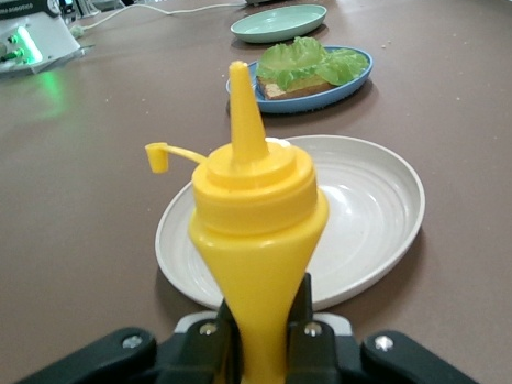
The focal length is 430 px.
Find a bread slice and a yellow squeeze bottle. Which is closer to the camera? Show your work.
Bread slice: pixel (270, 89), depth ≈ 54.0 cm
Yellow squeeze bottle: pixel (258, 221), depth ≈ 10.6 cm
Comparison: 10.6 < 54.0
Closer: yellow squeeze bottle
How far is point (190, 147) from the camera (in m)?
0.477
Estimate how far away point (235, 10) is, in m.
1.151
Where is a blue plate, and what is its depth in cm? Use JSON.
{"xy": [312, 102], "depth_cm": 48.9}
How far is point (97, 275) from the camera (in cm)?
31.9
